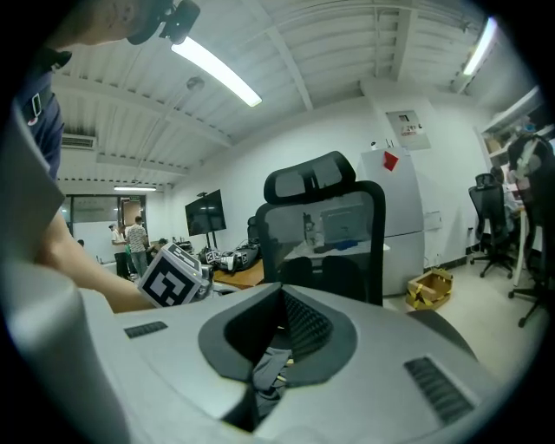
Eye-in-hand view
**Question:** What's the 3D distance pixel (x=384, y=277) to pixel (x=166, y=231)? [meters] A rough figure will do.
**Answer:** Roughly 5.6 m.

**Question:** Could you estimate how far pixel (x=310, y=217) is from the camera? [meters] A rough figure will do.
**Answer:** The depth is 0.5 m.

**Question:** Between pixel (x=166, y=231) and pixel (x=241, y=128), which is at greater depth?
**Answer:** I'd go with pixel (x=166, y=231).

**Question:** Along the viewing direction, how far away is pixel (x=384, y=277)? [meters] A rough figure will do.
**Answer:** 1.0 m from the camera.

